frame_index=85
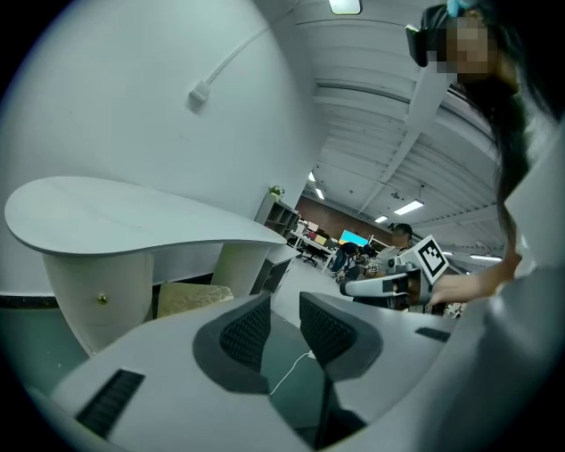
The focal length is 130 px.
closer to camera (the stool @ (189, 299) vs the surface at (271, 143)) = stool @ (189, 299)
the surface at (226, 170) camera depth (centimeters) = 88.6
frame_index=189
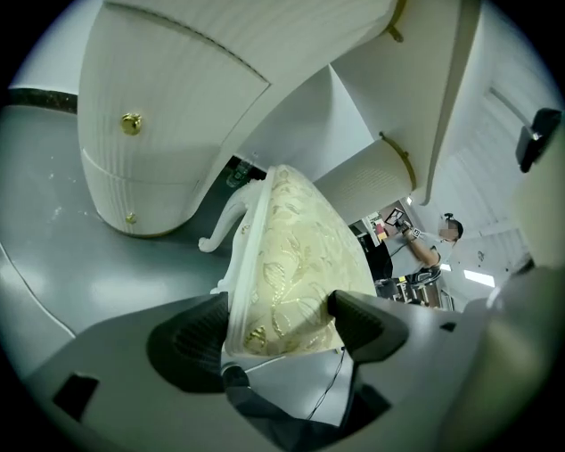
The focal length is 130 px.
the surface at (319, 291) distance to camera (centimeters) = 8.6
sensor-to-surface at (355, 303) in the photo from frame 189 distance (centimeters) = 5.8
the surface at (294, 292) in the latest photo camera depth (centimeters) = 7.7
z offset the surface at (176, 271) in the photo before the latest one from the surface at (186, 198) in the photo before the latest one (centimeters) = 11.1
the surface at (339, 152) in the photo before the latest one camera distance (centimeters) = 248.4
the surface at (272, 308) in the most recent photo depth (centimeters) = 6.8
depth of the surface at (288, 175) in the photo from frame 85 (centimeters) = 164.1
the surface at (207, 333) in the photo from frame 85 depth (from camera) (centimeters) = 5.2
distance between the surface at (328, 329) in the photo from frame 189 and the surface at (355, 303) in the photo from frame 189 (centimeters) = 3.6
